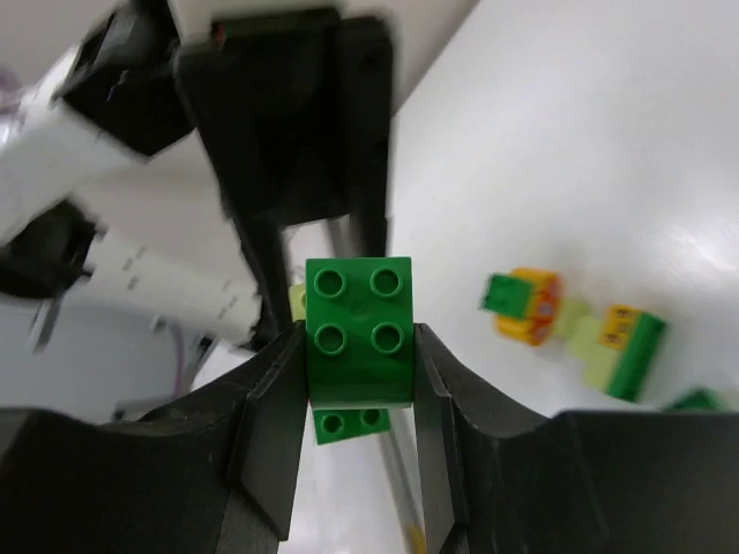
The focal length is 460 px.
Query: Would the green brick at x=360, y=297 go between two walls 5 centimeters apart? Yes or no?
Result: Yes
